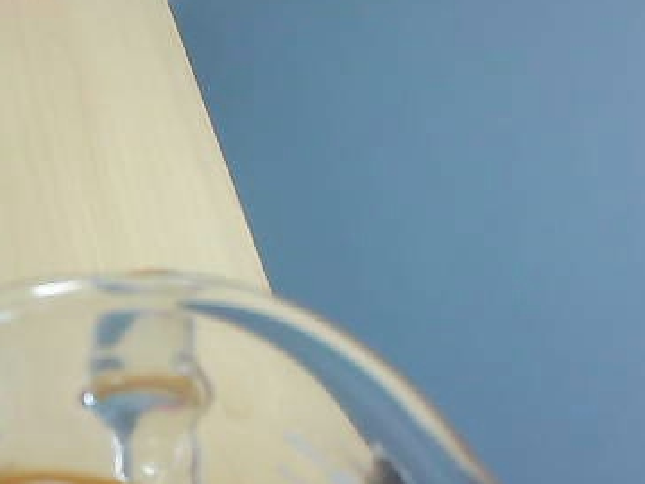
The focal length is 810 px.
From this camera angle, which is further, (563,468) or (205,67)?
(205,67)

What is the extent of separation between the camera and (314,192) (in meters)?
2.067

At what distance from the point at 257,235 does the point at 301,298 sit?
23.1cm

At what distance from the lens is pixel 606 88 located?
1.699 meters

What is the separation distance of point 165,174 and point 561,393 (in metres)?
1.174

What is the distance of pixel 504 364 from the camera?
1.702m

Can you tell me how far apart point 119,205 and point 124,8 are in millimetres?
271

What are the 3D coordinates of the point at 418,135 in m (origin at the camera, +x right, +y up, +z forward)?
(0.224, 0.250, 1.927)

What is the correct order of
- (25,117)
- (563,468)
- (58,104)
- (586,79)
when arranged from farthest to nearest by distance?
(586,79) → (563,468) → (58,104) → (25,117)

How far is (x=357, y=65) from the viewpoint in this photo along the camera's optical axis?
2.069 m

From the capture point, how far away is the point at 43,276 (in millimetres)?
479

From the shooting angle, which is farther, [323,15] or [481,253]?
[323,15]

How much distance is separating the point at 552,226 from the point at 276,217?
2.343ft

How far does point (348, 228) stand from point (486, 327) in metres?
0.418

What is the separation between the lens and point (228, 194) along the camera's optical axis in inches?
28.93

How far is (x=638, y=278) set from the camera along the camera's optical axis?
1.592 meters

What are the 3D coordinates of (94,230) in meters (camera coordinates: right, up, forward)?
(-0.155, 0.007, 0.543)

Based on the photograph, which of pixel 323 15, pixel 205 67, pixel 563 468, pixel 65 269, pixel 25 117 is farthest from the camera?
pixel 205 67

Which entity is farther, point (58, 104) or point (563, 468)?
point (563, 468)

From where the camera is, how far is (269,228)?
212.6 centimetres

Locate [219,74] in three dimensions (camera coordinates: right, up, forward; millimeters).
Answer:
(-301, 492, 2349)

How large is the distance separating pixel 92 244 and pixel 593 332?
4.198 feet

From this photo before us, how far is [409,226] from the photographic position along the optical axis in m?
1.888
